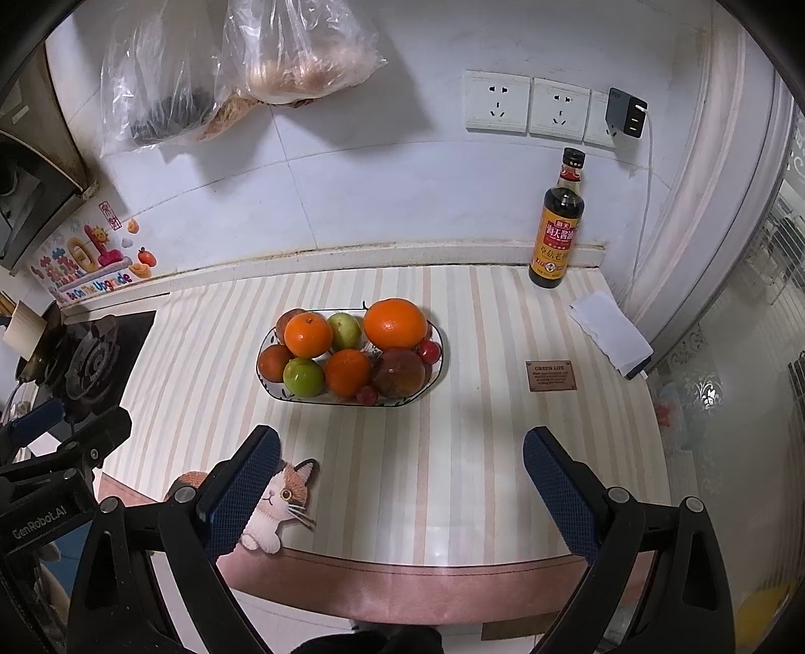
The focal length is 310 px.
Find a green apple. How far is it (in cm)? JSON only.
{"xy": [303, 376], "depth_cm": 37.7}
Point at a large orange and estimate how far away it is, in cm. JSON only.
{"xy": [395, 321], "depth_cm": 39.4}
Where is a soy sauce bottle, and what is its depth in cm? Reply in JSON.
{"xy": [563, 208], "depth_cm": 37.1}
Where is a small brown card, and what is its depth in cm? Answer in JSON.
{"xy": [546, 376], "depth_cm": 40.9}
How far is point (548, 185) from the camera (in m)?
0.405
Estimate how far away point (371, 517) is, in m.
0.329
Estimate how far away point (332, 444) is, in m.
0.386
